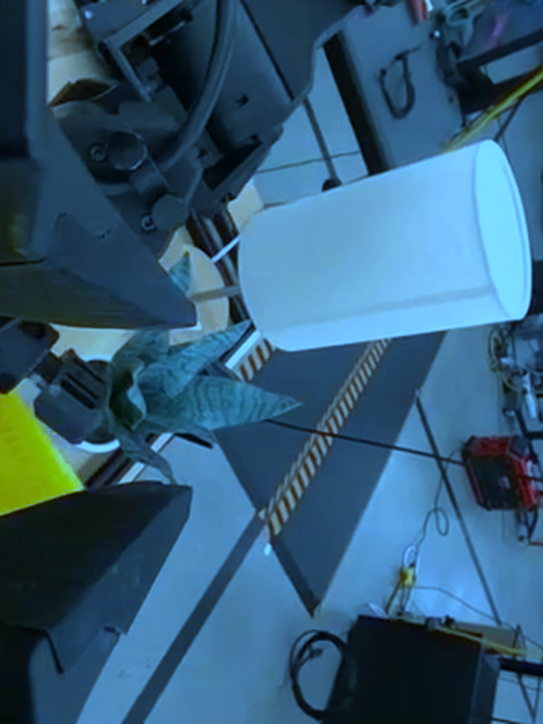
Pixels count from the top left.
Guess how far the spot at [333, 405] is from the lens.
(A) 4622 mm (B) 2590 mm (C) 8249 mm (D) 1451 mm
(B)
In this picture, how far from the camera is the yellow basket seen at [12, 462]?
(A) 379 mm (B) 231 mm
(A)
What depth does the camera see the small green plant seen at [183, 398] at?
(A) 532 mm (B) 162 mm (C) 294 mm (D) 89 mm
(A)
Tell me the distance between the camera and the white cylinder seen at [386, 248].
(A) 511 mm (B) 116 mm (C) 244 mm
(A)
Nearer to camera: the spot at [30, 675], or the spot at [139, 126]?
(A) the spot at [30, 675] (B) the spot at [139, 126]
(A)
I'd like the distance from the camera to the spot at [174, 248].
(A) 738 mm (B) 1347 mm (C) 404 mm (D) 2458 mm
(A)
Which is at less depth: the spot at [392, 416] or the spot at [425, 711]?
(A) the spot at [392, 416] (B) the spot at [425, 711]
(B)
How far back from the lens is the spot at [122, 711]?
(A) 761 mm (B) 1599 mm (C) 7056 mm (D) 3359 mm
(B)
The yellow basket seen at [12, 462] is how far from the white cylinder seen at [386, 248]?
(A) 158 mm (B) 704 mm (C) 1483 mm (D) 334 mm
(D)
